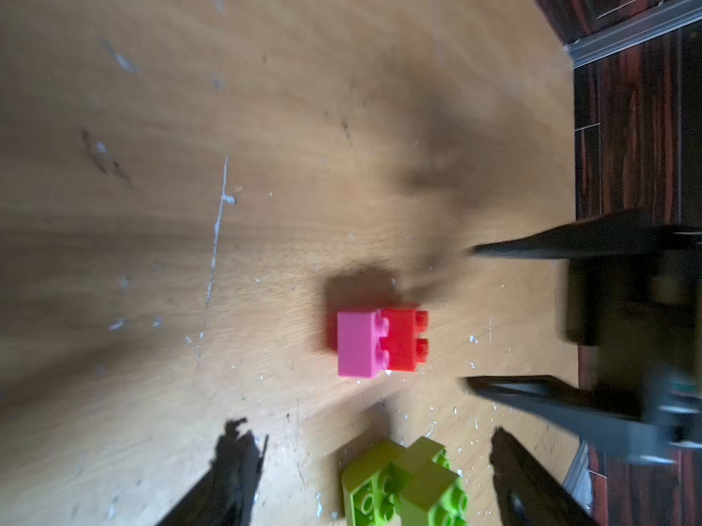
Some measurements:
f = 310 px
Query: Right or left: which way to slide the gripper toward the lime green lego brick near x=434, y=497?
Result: right
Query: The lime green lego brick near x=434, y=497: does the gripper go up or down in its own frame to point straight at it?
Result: down
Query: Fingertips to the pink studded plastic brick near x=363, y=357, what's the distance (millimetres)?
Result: 69 mm
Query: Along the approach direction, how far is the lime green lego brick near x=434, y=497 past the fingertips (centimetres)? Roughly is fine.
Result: 3 cm
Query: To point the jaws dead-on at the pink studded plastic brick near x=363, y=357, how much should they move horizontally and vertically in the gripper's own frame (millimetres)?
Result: left: 3 mm, down: 23 mm
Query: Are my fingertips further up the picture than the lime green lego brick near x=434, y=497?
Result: yes
